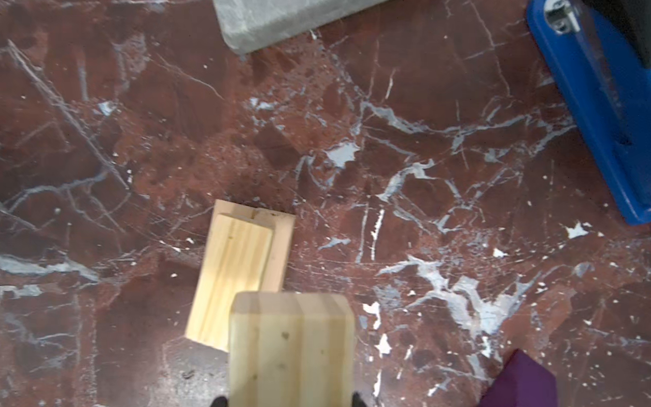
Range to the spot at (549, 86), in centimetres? approximately 25.3 cm
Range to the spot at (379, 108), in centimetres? approximately 24.8 cm
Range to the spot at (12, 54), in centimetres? approximately 23.9 cm
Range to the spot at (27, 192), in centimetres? approximately 23.5 cm
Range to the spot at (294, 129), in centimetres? approximately 24.5 cm
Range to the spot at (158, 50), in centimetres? approximately 24.3 cm
